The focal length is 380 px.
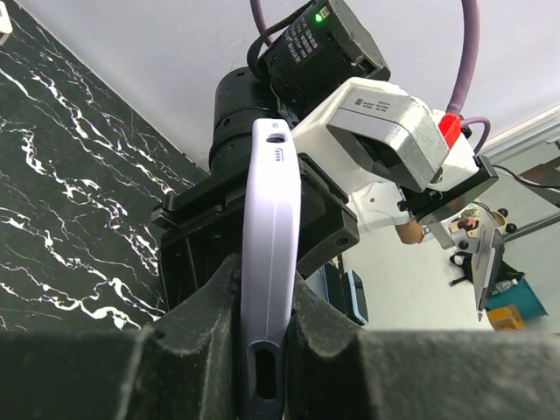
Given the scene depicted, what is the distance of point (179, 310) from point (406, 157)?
11.5 centimetres

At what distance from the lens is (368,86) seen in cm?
17.7

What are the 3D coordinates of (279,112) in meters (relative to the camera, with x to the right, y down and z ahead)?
(-0.001, -0.065, 0.254)

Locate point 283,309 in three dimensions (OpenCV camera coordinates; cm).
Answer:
(0.1, 2.3, 8.6)

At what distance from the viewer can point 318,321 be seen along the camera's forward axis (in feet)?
0.269

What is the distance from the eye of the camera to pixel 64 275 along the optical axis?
1.401ft

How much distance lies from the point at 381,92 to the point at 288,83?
80 millimetres

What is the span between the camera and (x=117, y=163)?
58.4 cm

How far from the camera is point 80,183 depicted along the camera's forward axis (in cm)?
50.8

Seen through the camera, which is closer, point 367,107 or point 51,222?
point 367,107

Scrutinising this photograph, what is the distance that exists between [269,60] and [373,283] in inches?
40.17

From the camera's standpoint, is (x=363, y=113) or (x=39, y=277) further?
(x=39, y=277)

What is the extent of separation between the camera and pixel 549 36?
2.121ft

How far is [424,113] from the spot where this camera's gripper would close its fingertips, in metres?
0.090

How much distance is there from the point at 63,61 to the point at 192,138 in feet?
0.858

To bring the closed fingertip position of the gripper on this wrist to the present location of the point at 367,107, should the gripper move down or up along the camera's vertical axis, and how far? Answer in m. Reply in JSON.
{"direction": "up", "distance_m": 0.065}

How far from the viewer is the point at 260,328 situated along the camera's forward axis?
83 mm

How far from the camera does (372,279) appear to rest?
116.9 cm

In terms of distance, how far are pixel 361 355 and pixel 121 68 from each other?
2.443 ft

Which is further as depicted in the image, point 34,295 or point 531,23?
point 531,23

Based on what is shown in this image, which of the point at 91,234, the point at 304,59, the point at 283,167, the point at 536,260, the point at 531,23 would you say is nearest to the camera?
the point at 283,167

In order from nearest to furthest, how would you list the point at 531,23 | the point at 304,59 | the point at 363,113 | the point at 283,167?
the point at 283,167
the point at 363,113
the point at 304,59
the point at 531,23

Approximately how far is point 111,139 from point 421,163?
550 millimetres

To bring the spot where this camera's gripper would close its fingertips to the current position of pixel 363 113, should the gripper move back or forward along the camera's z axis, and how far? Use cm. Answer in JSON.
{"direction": "forward", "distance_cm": 2.1}

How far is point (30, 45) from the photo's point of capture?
54.4cm

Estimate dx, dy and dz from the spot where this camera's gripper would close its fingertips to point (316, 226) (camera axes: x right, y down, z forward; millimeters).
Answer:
(28, -10, 57)

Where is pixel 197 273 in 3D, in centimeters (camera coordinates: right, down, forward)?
(-4.5, 3.4, 20.4)
